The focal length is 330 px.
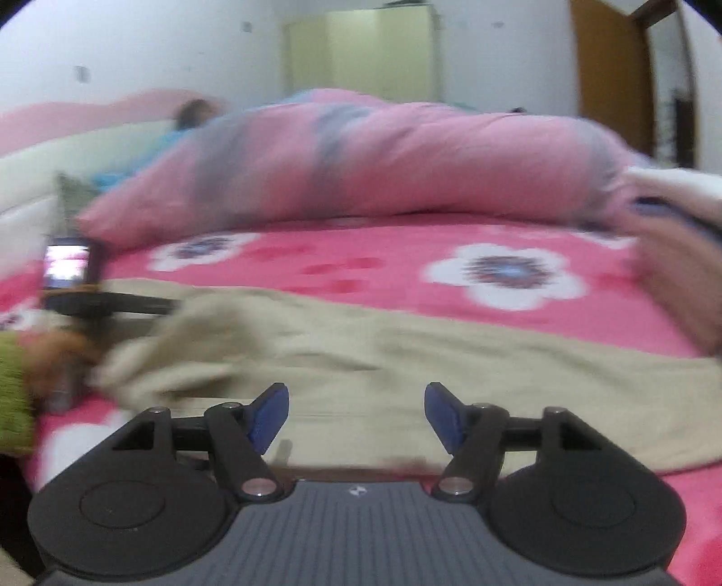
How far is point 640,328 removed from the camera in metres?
0.322

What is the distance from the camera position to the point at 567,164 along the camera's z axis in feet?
1.930

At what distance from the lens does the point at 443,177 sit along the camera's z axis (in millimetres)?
640

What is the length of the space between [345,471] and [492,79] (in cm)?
265.5

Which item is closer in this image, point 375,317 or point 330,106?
point 375,317

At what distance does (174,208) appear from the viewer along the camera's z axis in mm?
682

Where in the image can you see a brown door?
(614, 77)

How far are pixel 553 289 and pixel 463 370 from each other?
0.247 metres

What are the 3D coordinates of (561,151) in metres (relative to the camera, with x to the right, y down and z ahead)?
(0.447, -0.348, 0.582)

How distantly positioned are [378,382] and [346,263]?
31.0 cm

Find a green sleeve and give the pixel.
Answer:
(18,383)

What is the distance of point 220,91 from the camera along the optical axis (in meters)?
1.495

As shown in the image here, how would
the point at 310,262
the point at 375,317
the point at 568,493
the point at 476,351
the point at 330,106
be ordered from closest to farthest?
the point at 568,493 < the point at 476,351 < the point at 375,317 < the point at 310,262 < the point at 330,106

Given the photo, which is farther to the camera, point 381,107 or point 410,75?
point 410,75

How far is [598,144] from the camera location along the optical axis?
58.6cm

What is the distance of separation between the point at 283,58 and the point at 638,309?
8.513ft

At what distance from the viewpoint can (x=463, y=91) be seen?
2.010 meters

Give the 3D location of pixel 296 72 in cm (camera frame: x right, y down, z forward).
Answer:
(-43.7, -171.3, 196.7)

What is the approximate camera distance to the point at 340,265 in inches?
21.45
